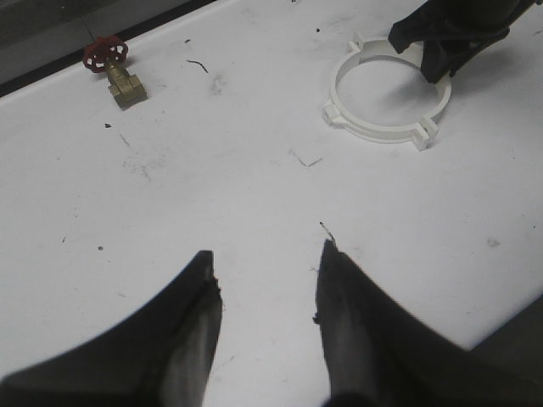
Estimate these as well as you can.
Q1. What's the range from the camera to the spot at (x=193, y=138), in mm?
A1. 441 mm.

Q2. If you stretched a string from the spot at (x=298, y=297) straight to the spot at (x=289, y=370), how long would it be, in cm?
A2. 5.7 cm.

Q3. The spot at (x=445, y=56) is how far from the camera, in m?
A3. 0.384 m.

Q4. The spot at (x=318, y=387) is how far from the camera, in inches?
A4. 12.4 in.

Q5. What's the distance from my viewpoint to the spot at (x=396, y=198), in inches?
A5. 15.3 in.

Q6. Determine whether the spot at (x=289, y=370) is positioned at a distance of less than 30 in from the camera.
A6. Yes.

